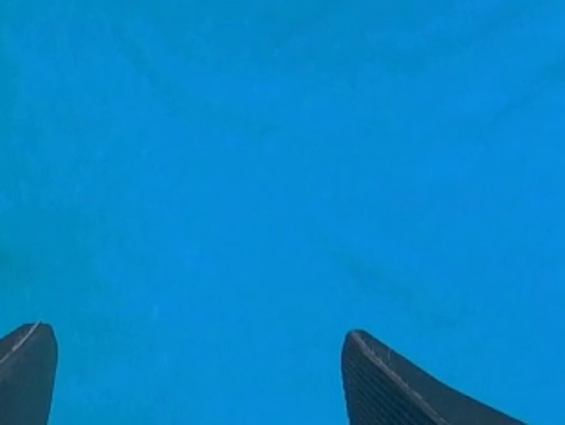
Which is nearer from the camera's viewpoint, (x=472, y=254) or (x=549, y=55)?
(x=472, y=254)

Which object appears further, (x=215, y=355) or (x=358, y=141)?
(x=358, y=141)

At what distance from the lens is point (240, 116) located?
29.5 cm

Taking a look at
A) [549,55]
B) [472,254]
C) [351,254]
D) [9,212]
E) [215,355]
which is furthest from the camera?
[549,55]

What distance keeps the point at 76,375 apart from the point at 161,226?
0.07m

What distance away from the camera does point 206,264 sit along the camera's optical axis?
0.28 meters

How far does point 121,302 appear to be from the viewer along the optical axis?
26.9 cm

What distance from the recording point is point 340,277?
0.30 meters

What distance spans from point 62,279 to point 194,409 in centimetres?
7.3

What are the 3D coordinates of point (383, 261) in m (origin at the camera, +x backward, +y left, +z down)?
(-0.313, -0.043, 0.021)

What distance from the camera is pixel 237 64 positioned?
29.6 centimetres

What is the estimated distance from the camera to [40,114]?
0.26 meters

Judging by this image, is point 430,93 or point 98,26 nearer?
point 98,26

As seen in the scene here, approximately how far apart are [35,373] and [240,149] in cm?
17.5

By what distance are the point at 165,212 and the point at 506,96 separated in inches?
6.74

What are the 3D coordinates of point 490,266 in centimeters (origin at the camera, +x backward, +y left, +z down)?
(-33.2, -9.3, 2.5)

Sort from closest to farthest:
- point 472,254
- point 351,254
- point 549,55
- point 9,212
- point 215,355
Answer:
point 9,212 < point 215,355 < point 351,254 < point 472,254 < point 549,55

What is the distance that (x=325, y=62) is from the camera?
312mm

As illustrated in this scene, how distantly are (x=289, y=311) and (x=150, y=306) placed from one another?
5.9 centimetres

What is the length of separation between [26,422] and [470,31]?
0.28m

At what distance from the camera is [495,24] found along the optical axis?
1.135ft

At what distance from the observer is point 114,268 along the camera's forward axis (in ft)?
0.88

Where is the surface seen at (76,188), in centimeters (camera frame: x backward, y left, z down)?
(-26.6, 7.9, -0.9)
